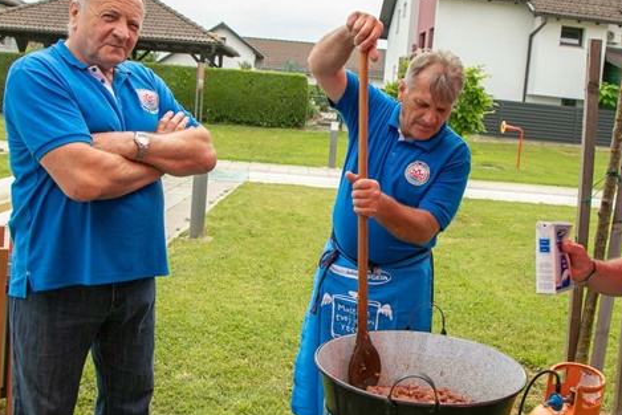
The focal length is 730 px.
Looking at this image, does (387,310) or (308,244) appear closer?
(387,310)

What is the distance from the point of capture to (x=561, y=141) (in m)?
26.9

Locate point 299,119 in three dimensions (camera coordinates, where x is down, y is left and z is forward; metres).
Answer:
(-2.96, 0.38, 24.87)

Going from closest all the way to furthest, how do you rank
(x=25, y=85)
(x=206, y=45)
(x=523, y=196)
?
(x=25, y=85) → (x=523, y=196) → (x=206, y=45)

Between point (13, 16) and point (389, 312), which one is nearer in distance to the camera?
point (389, 312)

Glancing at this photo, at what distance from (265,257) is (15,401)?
5.02 m

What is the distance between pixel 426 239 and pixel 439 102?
52cm

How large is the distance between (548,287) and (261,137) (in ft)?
63.9

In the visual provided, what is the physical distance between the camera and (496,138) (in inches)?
1043

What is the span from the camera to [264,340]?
204 inches

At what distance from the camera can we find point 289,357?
4.89 m

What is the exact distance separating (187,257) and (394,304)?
4.60 metres

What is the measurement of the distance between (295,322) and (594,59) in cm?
315

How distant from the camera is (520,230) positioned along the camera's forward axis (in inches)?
402

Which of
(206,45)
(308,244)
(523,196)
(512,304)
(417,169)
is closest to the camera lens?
(417,169)

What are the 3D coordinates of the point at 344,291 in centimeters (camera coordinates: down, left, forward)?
(34, -14, 297)

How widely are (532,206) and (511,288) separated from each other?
5.93 meters

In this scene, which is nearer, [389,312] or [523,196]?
[389,312]

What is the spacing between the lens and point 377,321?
295 centimetres

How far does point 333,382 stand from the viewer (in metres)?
2.02

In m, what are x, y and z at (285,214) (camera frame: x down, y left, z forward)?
(0.10, 0.34, 10.13)

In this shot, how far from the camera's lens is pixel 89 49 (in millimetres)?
2488

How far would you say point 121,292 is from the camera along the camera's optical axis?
263 cm
